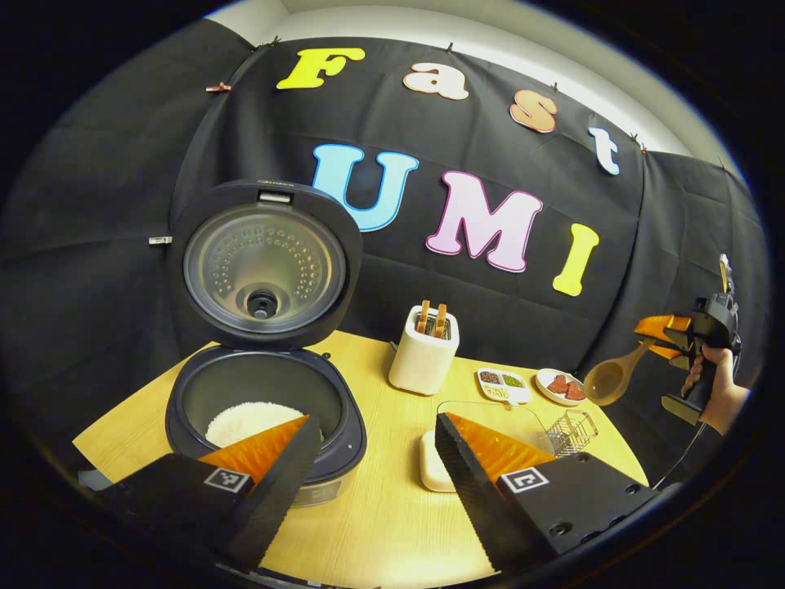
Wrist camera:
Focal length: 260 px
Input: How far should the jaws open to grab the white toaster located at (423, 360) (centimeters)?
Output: Approximately 11.9 cm
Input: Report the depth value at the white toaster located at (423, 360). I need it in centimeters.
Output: Approximately 51.8 cm
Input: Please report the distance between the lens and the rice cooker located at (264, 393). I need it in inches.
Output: Approximately 13.7 in
